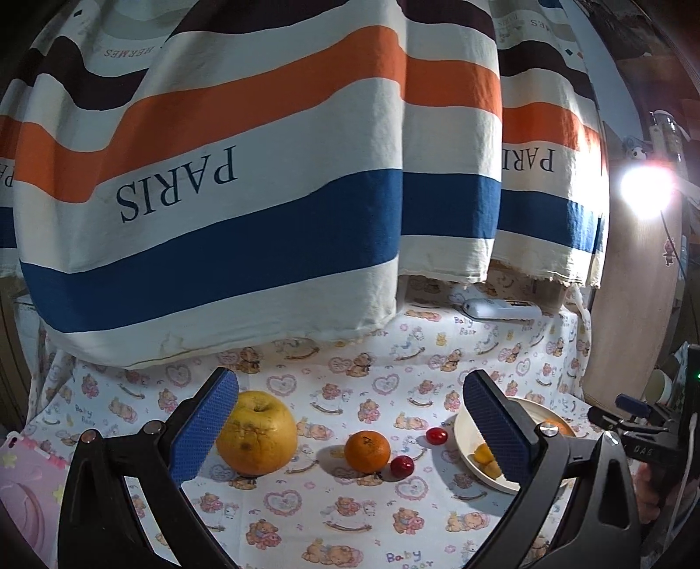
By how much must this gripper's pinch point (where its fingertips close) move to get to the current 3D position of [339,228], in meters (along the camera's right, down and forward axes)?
(-0.006, -0.078, 0.049)

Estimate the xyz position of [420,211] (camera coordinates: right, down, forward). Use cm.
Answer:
(7.3, -8.3, 25.9)

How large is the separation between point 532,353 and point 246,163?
50.9 cm

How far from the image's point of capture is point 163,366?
26.3cm

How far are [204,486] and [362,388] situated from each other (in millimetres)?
227

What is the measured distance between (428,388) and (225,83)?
1.437 ft

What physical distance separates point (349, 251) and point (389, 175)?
0.200 ft

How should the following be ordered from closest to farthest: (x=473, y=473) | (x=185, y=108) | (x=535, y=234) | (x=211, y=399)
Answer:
(x=211, y=399) → (x=185, y=108) → (x=473, y=473) → (x=535, y=234)

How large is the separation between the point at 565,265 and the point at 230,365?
45.6cm

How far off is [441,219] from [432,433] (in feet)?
0.826

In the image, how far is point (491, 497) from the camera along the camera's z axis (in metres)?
0.196

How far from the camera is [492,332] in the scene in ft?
1.138

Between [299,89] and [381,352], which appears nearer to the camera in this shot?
[299,89]

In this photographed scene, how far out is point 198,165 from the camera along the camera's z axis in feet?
0.631

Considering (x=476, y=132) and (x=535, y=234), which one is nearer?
(x=476, y=132)

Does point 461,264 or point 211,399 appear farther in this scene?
point 461,264

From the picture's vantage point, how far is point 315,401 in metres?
0.318

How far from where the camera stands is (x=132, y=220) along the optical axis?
0.179 meters

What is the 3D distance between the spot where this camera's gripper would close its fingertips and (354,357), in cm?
18.4

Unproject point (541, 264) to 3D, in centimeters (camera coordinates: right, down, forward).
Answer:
(26.4, -3.8, 29.8)

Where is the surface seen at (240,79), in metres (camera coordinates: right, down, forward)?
(-0.102, -0.200, 0.178)

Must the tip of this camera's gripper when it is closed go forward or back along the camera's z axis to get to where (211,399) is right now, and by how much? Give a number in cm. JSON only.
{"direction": "back", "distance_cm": 4.8}

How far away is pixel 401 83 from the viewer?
0.592 ft

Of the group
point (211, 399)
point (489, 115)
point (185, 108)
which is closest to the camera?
point (211, 399)

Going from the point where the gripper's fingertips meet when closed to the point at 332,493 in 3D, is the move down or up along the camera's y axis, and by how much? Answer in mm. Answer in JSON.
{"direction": "down", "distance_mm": 166}

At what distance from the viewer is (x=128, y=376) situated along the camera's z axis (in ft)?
0.809

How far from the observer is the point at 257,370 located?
0.960ft
